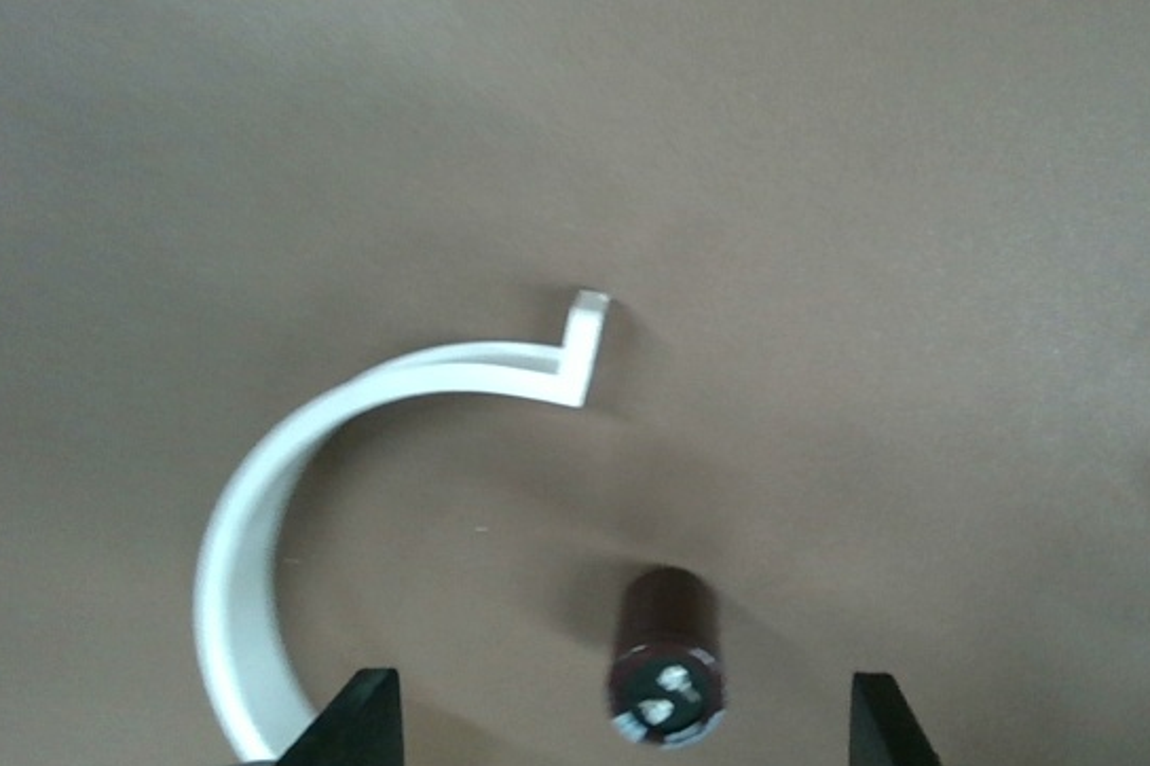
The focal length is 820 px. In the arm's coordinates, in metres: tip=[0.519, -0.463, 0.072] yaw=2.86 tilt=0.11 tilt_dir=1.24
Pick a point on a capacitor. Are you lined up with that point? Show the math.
Capacitor: at (666, 695)
Spot straight below the gripper: (635, 638)
Offset right in the picture: about 0.008 m
Offset up in the picture: about -0.012 m
Picture right, in the arm's axes = (cos(yaw), sin(yaw)) = (cos(2.86), sin(2.86)) = (-0.961, 0.278)
Picture up, in the arm's axes = (-sin(yaw), cos(yaw)) = (-0.278, -0.961)
Move = offset right * picture right + offset up * picture up = 0.008 * (-0.961, 0.278) + (-0.012) * (-0.278, -0.961) = (-0.004, 0.014) m
New position = tip + move = (0.519, -0.463) + (-0.004, 0.014) = (0.515, -0.449) m
Length of the move = sqrt((-0.004)^2 + 0.014^2) = 0.015 m
Lined up (within 0.02 m)? 0.015 < 0.02, so yes
